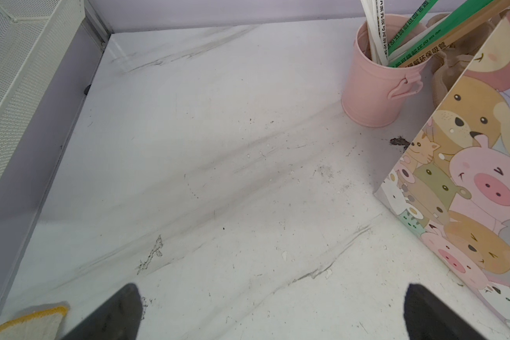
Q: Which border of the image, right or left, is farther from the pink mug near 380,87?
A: left
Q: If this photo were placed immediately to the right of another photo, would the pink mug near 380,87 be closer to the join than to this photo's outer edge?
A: no
